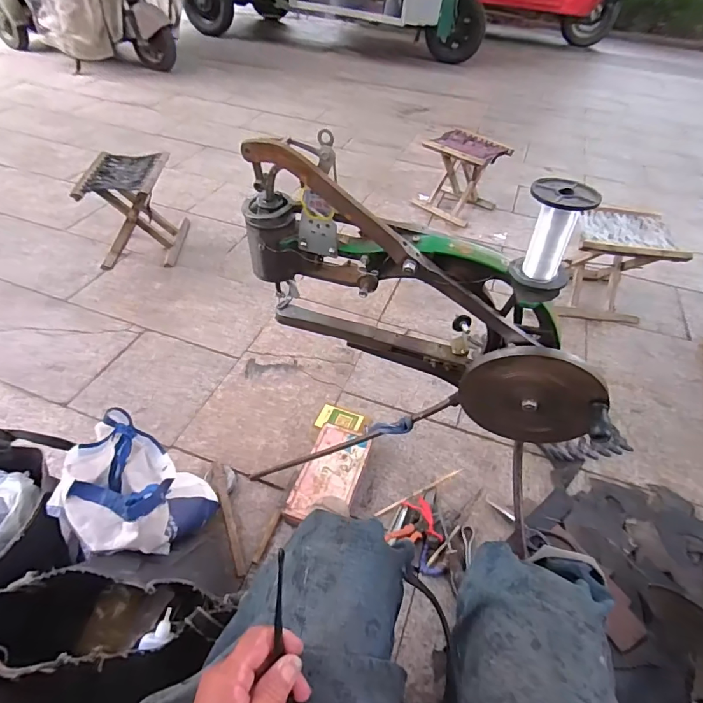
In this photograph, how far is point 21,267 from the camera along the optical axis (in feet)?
4.269

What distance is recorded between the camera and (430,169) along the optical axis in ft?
5.859

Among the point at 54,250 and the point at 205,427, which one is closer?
the point at 205,427

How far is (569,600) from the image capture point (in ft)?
1.278

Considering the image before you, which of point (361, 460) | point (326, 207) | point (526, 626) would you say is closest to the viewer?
point (526, 626)

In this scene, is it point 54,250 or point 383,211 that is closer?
point 54,250

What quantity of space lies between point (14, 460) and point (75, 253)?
83.8cm

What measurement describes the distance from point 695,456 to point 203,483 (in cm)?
98.8

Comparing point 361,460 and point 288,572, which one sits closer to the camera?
point 288,572

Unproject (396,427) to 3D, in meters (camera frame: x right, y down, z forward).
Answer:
(0.073, 0.124, 0.720)

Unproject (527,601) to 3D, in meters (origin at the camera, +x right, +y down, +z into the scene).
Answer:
(0.157, 0.223, 0.396)

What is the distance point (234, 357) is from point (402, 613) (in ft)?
2.259

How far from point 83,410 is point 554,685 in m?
1.025

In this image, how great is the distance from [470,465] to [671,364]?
0.606 m

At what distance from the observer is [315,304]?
1.273 meters

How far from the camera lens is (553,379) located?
507 mm

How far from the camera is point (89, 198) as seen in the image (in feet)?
4.943

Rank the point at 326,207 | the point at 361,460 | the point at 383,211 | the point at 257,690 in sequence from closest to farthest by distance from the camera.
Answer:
1. the point at 257,690
2. the point at 326,207
3. the point at 361,460
4. the point at 383,211

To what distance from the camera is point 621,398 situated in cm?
104.5

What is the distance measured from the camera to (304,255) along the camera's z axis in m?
0.513

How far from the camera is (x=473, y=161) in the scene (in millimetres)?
1443

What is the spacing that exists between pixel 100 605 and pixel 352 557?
0.477 meters

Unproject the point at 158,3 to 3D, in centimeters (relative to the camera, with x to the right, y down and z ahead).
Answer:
(-96.6, -173.9, 221.3)
